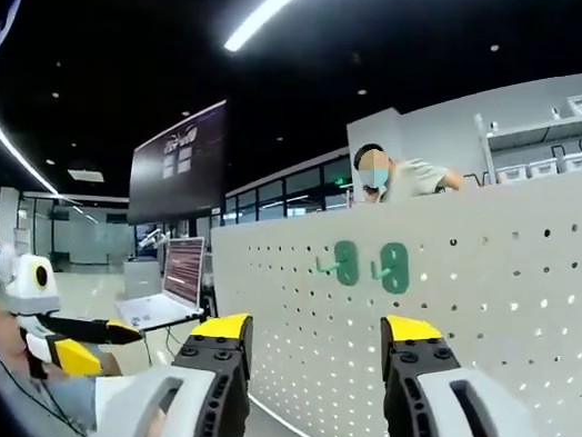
Prompt: Can you measure pixel (x=435, y=41) to pixel (x=425, y=381)? Give it in m.
Response: Around 2.50 m, point to point.

Prompt: which one closer to camera, pixel (x=425, y=381) or pixel (x=467, y=171)?
Response: Pixel (x=425, y=381) sits closer.

Prompt: How far is pixel (x=430, y=146) from me, looking through this camera? Give it in m.
Response: It's roughly 2.30 m from the lens.

Prompt: need distance pixel (x=272, y=403) to pixel (x=269, y=53)
Give it in m.
Response: Roughly 2.45 m.

